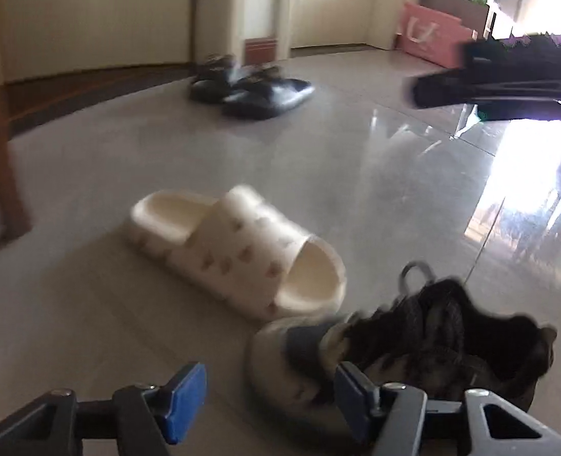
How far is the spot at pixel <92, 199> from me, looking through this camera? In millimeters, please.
471
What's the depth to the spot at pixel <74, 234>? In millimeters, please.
412
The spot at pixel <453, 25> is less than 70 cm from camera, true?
no
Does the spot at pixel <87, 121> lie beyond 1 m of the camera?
no
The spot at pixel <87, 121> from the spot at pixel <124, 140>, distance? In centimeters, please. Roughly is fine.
16
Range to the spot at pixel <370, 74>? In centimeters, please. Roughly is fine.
118
